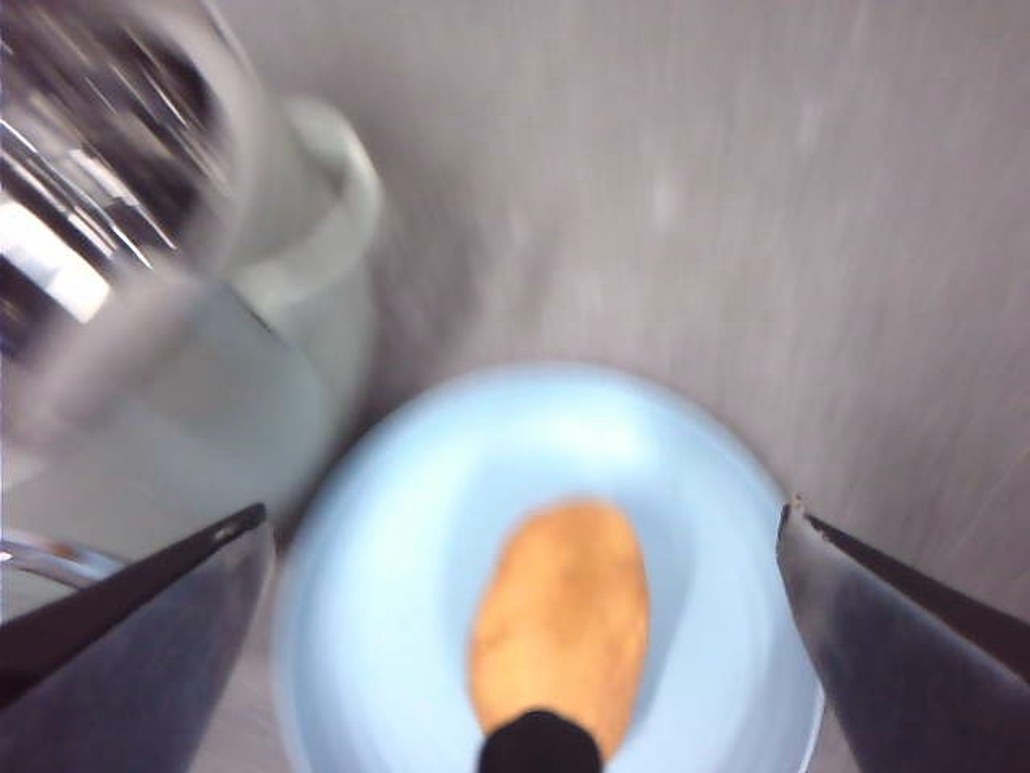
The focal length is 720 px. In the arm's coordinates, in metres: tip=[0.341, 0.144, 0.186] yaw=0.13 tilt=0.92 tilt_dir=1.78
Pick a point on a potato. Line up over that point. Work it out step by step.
Potato: at (559, 627)
Where the gripper would land: (559, 650)
Error right in the picture ~ 0.001 m
Error up in the picture ~ 0.007 m
Picture right, in the arm's axes = (cos(yaw), sin(yaw)) = (cos(0.13), sin(0.13)) = (0.992, 0.130)
Picture up, in the arm's axes = (-sin(yaw), cos(yaw)) = (-0.130, 0.992)
Move = error right * picture right + error up * picture up = 0.001 * (0.992, 0.130) + 0.007 * (-0.130, 0.992) = (0.000, 0.007) m
Target = tip + move = (0.341, 0.144) + (0.000, 0.007) = (0.341, 0.151) m
Distance to move = sqrt(0.000**2 + 0.007**2) = 0.007 m
Lined up before the move (within 0.02 m)? 0.007 < 0.02, so yes
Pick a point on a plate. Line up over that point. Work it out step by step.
Plate: at (403, 532)
Where the gripper would land: (559, 650)
Error right in the picture ~ -0.068 m
Error up in the picture ~ 0.058 m
Picture right, in the arm's axes = (cos(yaw), sin(yaw)) = (cos(0.13), sin(0.13)) = (0.992, 0.130)
Picture up, in the arm's axes = (-sin(yaw), cos(yaw)) = (-0.130, 0.992)
Move = error right * picture right + error up * picture up = -0.068 * (0.992, 0.130) + 0.058 * (-0.130, 0.992) = (-0.075, 0.049) m
Target = tip + move = (0.341, 0.144) + (-0.075, 0.049) = (0.266, 0.193) m
Distance to move = sqrt((-0.075)**2 + 0.049**2) = 0.090 m
Lined up before the move (within 0.02 m)? 0.090 >= 0.02, so no
